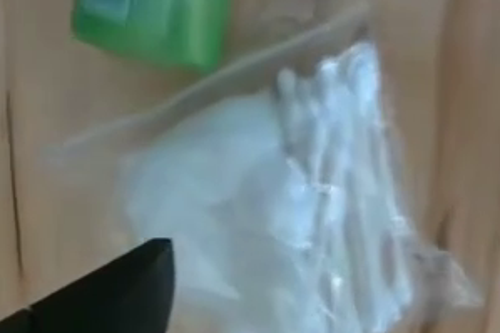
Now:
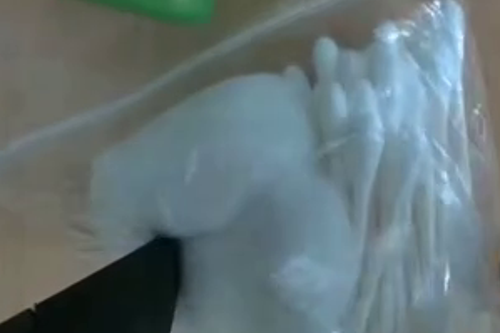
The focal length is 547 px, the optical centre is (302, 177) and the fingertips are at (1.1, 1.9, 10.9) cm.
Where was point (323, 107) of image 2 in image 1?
[286, 115]
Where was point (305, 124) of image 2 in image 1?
[275, 127]
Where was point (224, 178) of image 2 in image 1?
[220, 165]
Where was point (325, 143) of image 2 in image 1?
[288, 139]
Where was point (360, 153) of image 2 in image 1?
[310, 146]
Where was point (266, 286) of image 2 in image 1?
[252, 236]
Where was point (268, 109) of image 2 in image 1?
[249, 118]
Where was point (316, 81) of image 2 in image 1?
[280, 98]
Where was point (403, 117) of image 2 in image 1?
[339, 120]
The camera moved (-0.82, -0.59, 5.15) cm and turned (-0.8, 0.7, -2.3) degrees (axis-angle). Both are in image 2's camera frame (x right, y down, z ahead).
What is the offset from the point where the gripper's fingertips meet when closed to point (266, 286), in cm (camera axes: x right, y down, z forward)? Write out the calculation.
In image 1: (252, 236)
Lens distortion: small
With the camera's turn undone = (252, 236) rotated by (0.8, -0.7, 2.3) degrees = (243, 226)
Disparity in y = 226 − 286 = -60 px
Pixels from centre = 226 − 177 = 49 px
Depth = (focal length × move down − pixels from centre × move ahead) ÷ disparity = (547 × (-0.59) − 49 × 5.15) ÷ (-60) = (-322.73 − 252.35) ÷ (-60) = -575.08 ÷ (-60) = 9.6 cm
Right of the camera = (x − centre x) × depth ÷ focal length = (266 − 302) × 9.6 ÷ 547 = -0.6 cm
Down from the camera = (y − centre y) × depth ÷ focal length = (286 − 177) × 9.6 ÷ 547 = 1.9 cm
From the fingertips = (right, down, depth) − fingertips = (-0.6, 1.9, 9.6) − (1.1, 1.9, 10.9) = (-1.7, 0.0, -1.3) cm
Between the fingers? yes
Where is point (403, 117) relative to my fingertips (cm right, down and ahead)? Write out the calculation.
In image 1: (339, 120)
Lens distortion: small
With the camera's turn undone = (339, 120) rotated by (0.8, -0.7, 2.3) degrees = (335, 114)
Disparity in x = 335 − 403 = -68 px
Pixels from centre = 335 − 302 = 33 px
Depth = (focal length × move right − pixels from centre × move ahead) ÷ disparity = (547 × (-0.82) − 33 × 5.15) ÷ (-68) = (-448.54 − 169.95) ÷ (-68) = -618.49 ÷ (-68) = 9.1 cm
Right of the camera = (x − centre x) × depth ÷ focal length = (403 − 302) × 9.1 ÷ 547 = 1.7 cm
Down from the camera = (y − centre y) × depth ÷ focal length = (117 − 177) × 9.1 ÷ 547 = -1.0 cm
From the fingertips = (right, down, depth) − fingertips = (1.7, -1.0, 9.1) − (1.1, 1.9, 10.9) = (0.6, -2.9, -1.8) cm
Between the fingers? no
